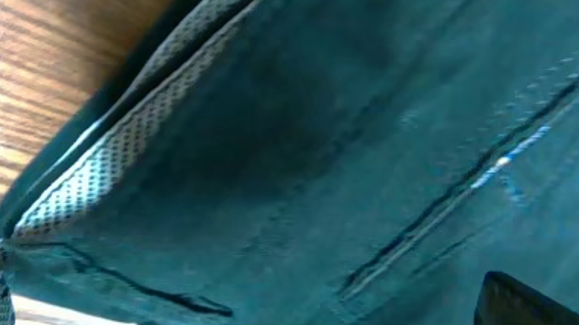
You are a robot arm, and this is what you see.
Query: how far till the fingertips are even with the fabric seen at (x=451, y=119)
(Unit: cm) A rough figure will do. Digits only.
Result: 5
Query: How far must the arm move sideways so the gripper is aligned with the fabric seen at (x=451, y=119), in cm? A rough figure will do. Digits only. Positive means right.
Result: +6
